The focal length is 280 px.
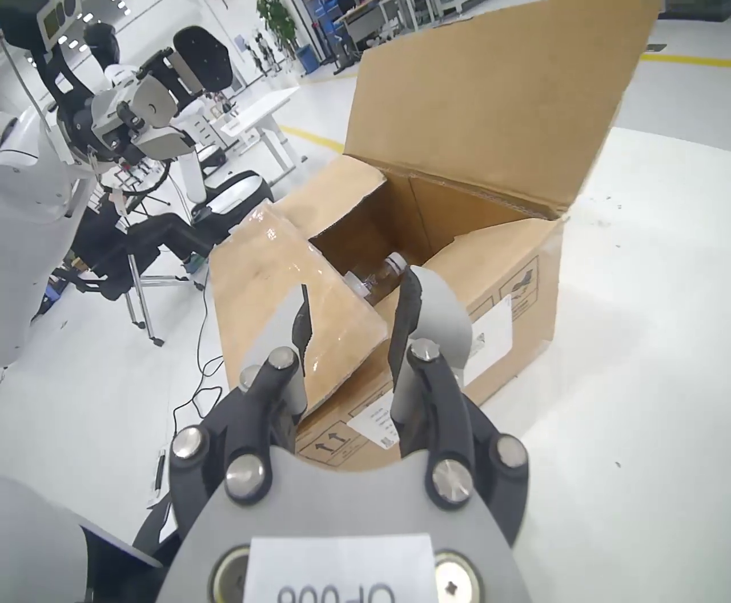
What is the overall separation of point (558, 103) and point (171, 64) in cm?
33.0

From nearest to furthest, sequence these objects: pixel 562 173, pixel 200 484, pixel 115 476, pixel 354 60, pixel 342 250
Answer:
pixel 200 484 < pixel 562 173 < pixel 342 250 < pixel 115 476 < pixel 354 60

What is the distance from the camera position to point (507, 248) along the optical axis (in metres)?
0.173

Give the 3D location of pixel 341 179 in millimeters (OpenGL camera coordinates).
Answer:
(-18, 144, -341)

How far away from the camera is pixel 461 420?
0.219 feet

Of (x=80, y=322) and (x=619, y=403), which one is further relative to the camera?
(x=80, y=322)

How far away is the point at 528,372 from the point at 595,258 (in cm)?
15.3

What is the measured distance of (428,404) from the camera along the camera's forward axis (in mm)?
72

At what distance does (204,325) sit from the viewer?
1.715 meters

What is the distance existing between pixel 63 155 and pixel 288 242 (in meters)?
0.247

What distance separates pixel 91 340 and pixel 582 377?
325.8 cm

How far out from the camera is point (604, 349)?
238 millimetres

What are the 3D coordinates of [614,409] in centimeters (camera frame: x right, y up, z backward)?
(21.5, -9.3, -21.2)

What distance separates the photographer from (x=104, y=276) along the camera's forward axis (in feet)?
5.163

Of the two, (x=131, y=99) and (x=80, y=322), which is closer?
(x=131, y=99)

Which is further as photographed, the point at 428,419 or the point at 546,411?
the point at 546,411

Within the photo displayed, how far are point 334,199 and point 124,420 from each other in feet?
6.179

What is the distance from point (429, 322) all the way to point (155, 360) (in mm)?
2100

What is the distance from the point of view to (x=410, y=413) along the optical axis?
0.260 feet

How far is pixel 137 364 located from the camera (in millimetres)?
1768

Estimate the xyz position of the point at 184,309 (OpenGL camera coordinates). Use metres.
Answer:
(-1.217, -0.098, -1.944)

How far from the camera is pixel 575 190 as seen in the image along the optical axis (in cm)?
15.9

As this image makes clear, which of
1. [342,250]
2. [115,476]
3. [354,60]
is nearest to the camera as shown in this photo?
[342,250]
